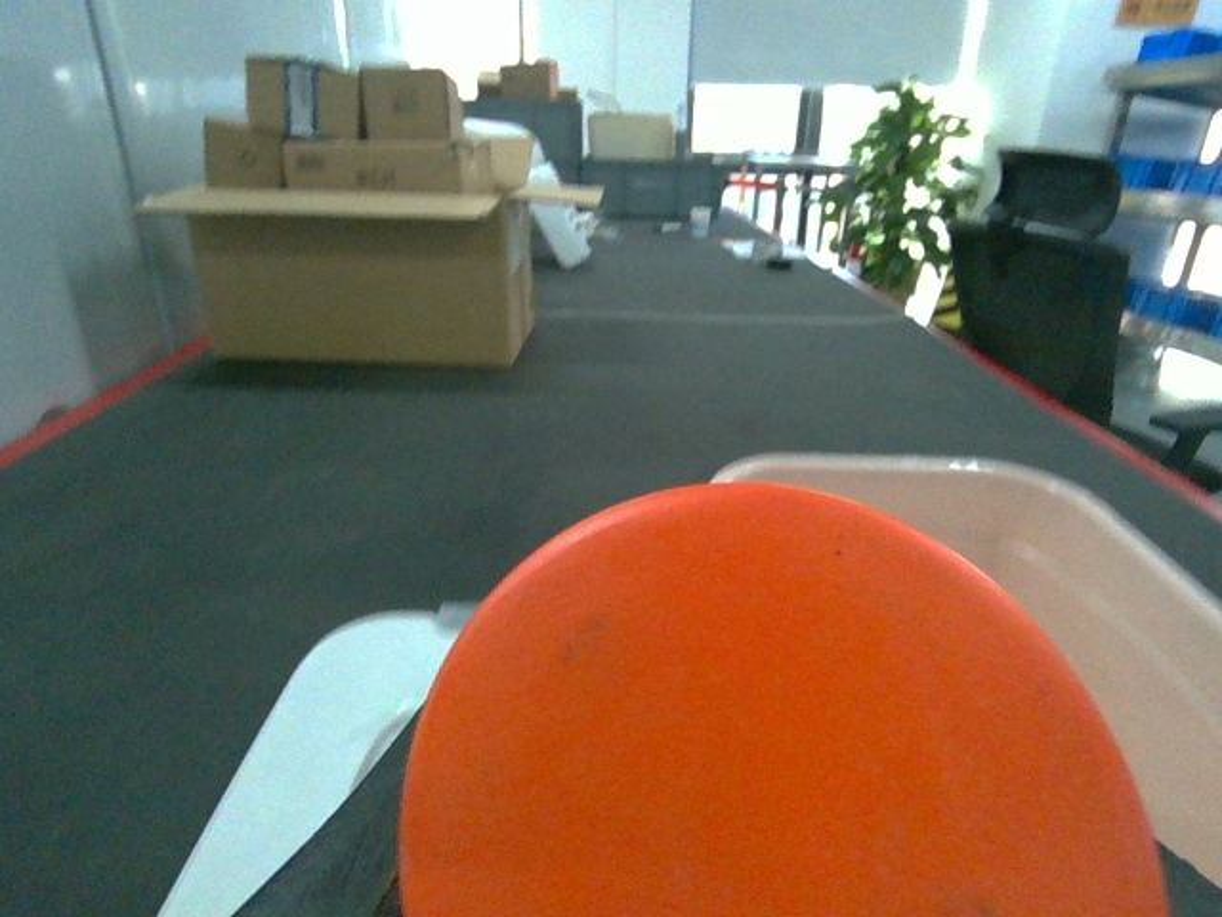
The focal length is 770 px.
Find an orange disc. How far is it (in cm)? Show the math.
Pixel: (739, 698)
Edge pixels: (428, 700), (1091, 700)
Size in the image = 1091 - 428 = 663 px
Physical size: about 5.9 cm
Depth = focal length * physical size / size in the image = 770 * 5.9 / 663 = 6.9 cm
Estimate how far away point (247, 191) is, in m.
1.041
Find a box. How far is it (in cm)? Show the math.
Pixel: (409, 104)
Edge pixels: (363, 101), (460, 103)
Size in the image = sqrt((460 - 363)^2 + (103 - 101)^2) = 97 px
Physical size: about 14.1 cm
Depth = focal length * physical size / size in the image = 770 * 14.1 / 97 = 111.9 cm
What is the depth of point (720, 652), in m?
0.067
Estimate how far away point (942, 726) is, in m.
0.064
